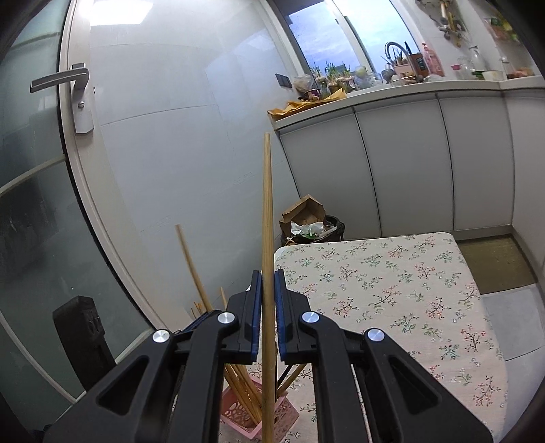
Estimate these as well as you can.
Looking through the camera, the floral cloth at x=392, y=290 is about 38.8 cm away.
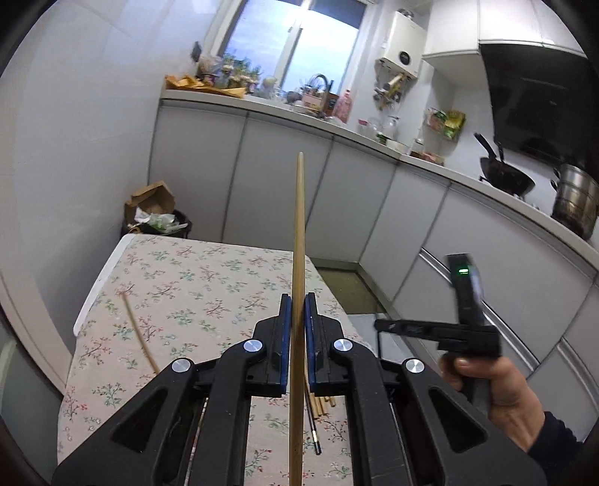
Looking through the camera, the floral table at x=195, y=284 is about 48.5 cm away.
